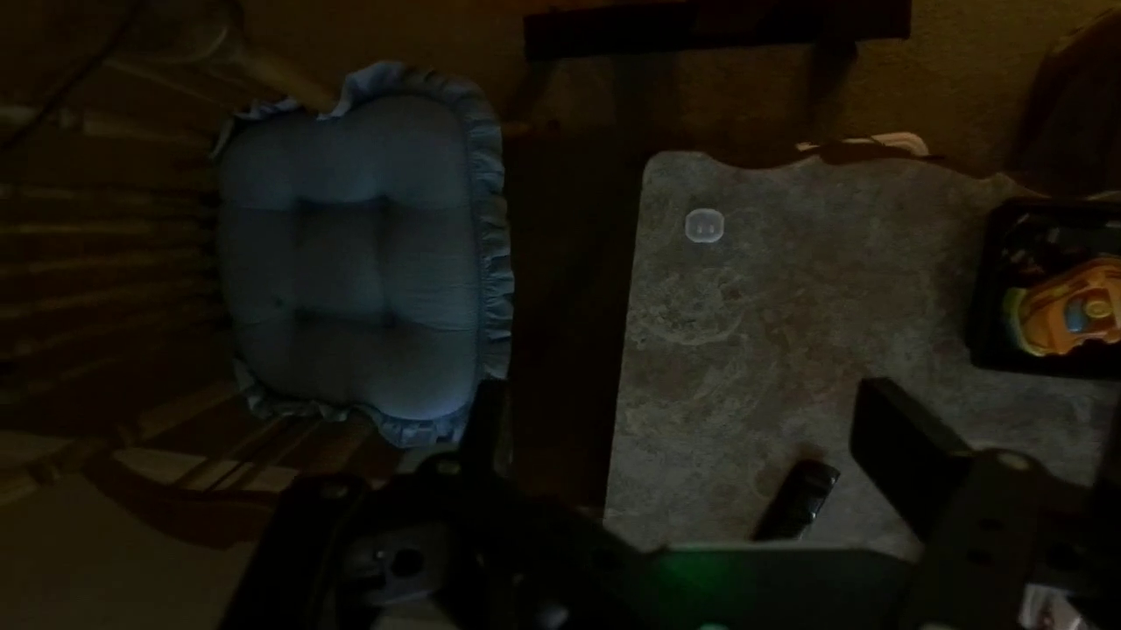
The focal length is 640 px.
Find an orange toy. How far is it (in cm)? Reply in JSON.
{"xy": [1073, 307], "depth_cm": 59.9}
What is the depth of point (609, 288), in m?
1.298
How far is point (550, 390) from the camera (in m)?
1.362
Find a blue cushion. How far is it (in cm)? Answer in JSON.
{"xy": [350, 255], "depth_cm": 85.4}
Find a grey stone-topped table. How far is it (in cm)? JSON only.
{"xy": [771, 289], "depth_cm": 68.5}
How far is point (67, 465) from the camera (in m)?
0.709
